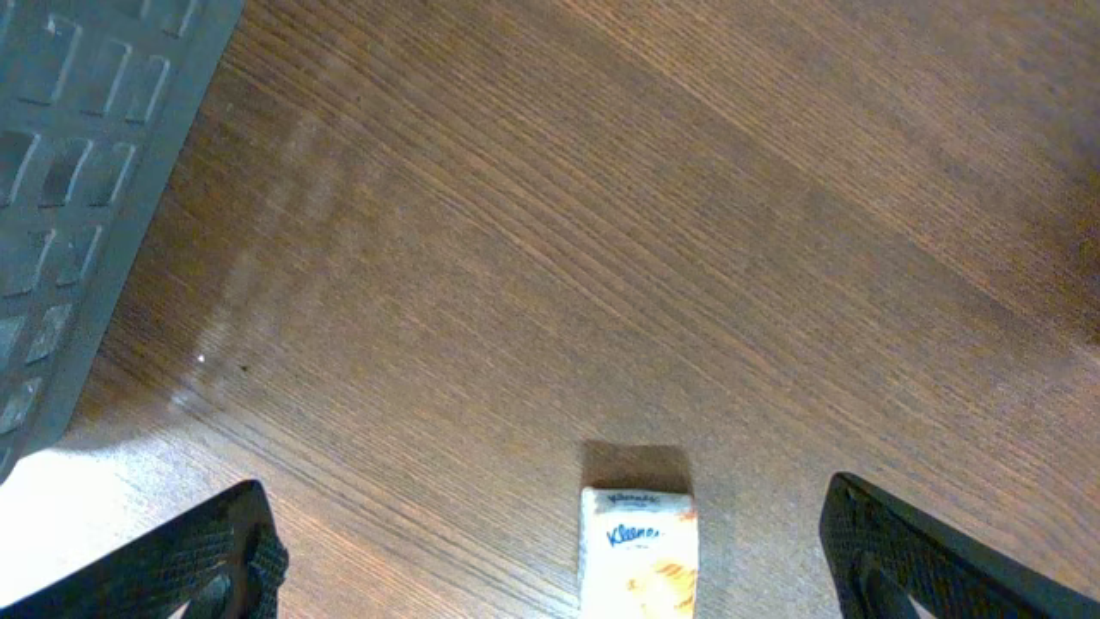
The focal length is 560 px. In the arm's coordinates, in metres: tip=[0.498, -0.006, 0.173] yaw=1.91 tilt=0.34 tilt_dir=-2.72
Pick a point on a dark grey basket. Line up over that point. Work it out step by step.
Dark grey basket: at (109, 61)
Going straight down, the gripper lands at: (559, 335)
Gap right in the picture ≈ -0.158 m
Gap up in the picture ≈ 0.108 m
Picture right, in the arm's axes = (cos(yaw), sin(yaw)) = (cos(1.91), sin(1.91)) = (-0.333, 0.943)
Picture up, in the arm's axes = (-sin(yaw), cos(yaw)) = (-0.943, -0.333)
Move = gap right × picture right + gap up × picture up = -0.158 × (-0.333, 0.943) + 0.108 × (-0.943, -0.333) = (-0.049, -0.185) m
Target = tip + move = (0.498, -0.006) + (-0.049, -0.185) = (0.449, -0.191) m
Distance to move = √((-0.049)² + (-0.185)²) = 0.191 m
Lined up before moving (within 0.02 m)? 0.191 ≥ 0.02, so no
